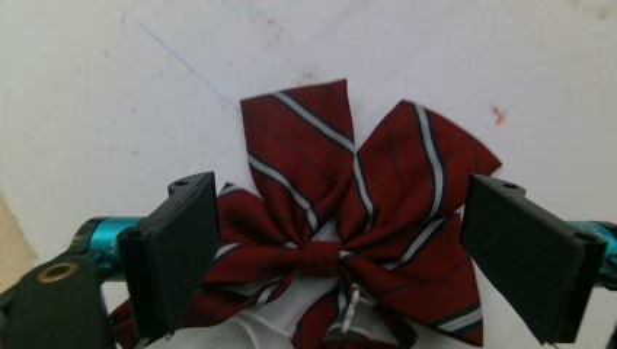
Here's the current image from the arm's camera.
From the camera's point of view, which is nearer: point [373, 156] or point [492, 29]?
point [373, 156]
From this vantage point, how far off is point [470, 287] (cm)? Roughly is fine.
~13 cm
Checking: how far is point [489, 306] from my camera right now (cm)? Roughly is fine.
~14 cm
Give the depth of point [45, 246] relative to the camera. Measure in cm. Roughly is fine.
~18 cm
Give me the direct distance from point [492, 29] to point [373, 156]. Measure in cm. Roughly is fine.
~11 cm
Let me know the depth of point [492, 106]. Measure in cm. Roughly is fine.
~17 cm
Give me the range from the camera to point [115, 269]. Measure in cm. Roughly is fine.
~7 cm
